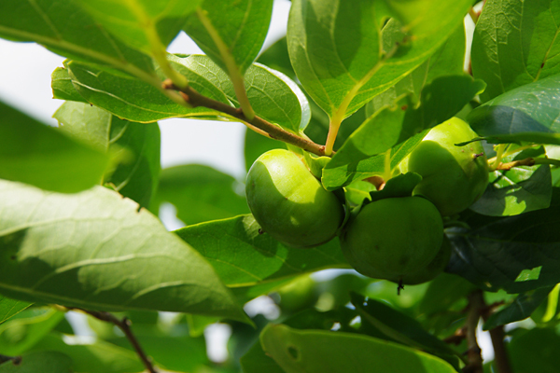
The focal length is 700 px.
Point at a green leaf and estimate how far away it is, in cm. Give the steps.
Position in the image: (255, 253)
Edge pixels: (176, 232), (346, 266)
Apparent span = sqrt((346 - 176)**2 + (266 - 232)**2) = 173 px
Actual span ~ 9.5 cm
Depth = focal length * actual span / apparent span = 700 * 9.5 / 173 = 38.4 cm
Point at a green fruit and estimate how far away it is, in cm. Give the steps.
Position in the image: (393, 237)
Edge pixels: (344, 254), (441, 220)
Apparent span = sqrt((441 - 344)**2 + (254 - 220)**2) = 103 px
Actual span ~ 4.7 cm
Depth = focal length * actual span / apparent span = 700 * 4.7 / 103 = 31.9 cm
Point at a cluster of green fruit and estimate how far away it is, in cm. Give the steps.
Position in the image: (383, 220)
Edge pixels: (256, 216), (480, 196)
Apparent span = sqrt((480 - 256)**2 + (216 - 196)**2) = 225 px
Actual span ~ 10.5 cm
Depth = focal length * actual span / apparent span = 700 * 10.5 / 225 = 32.7 cm
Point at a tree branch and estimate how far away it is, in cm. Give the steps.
Position in the image: (241, 117)
Edge pixels: (162, 83), (323, 152)
Apparent span = sqrt((323 - 162)**2 + (152 - 83)**2) = 175 px
Actual span ~ 7.7 cm
Depth = focal length * actual span / apparent span = 700 * 7.7 / 175 = 30.8 cm
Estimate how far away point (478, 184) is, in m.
0.334
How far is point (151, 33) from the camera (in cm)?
26.4
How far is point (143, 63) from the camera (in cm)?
28.2
